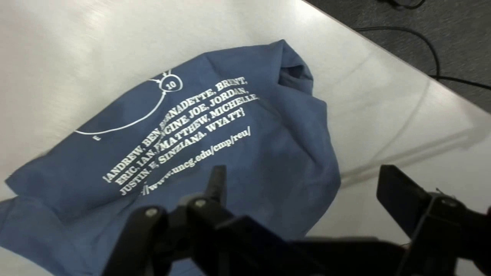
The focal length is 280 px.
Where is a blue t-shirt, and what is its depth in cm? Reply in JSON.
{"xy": [227, 111], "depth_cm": 39.1}
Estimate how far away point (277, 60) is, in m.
0.349
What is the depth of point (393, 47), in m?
1.117
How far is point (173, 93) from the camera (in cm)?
36.8
